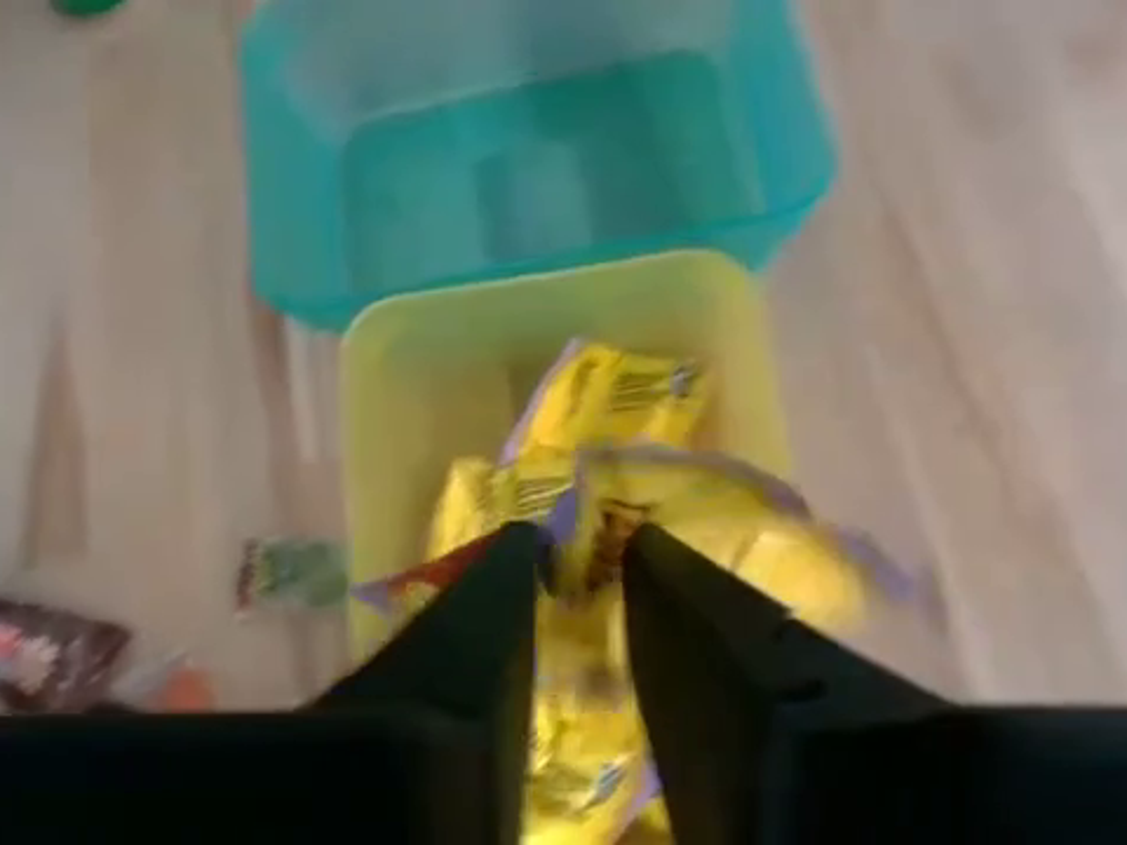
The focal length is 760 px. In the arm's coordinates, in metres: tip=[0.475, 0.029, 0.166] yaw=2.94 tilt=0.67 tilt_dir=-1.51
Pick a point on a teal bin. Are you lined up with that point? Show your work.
Teal bin: pixel (491, 139)
Spot straight below the gripper: (640, 607)
Offset right in the image ≈ -0.054 m
Offset up in the image ≈ 0.193 m
Image right, in the arm's axes = (cos(yaw), sin(yaw)) = (cos(2.94), sin(2.94)) = (-0.980, 0.200)
Image up, in the arm's axes = (-sin(yaw), cos(yaw)) = (-0.200, -0.980)
Move = offset right · image right + offset up · image up = -0.054 · (-0.980, 0.200) + 0.193 · (-0.200, -0.980) = (0.014, -0.200) m
Goal = tip + move = (0.475, 0.029) + (0.014, -0.200) = (0.489, -0.171) m
Distance to move = √(0.014² + (-0.200)²) = 0.200 m
Lined up (within 0.02 m)? 0.200 ≥ 0.02, so no
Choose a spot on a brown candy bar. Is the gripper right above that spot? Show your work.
Brown candy bar: pixel (38, 653)
Spot straight below the gripper: (640, 607)
Offset right in the image ≈ -0.217 m
Offset up in the image ≈ -0.017 m
Image right, in the arm's axes = (cos(yaw), sin(yaw)) = (cos(2.94), sin(2.94)) = (-0.980, 0.200)
Image up, in the arm's axes = (-sin(yaw), cos(yaw)) = (-0.200, -0.980)
Move = offset right · image right + offset up · image up = -0.217 · (-0.980, 0.200) + (-0.017) · (-0.200, -0.980) = (0.216, -0.027) m
Goal = tip + move = (0.475, 0.029) + (0.216, -0.027) = (0.691, 0.002) m
Distance to move = √(0.216² + (-0.027)²) = 0.218 m
Lined up (within 0.02 m)? 0.218 ≥ 0.02, so no
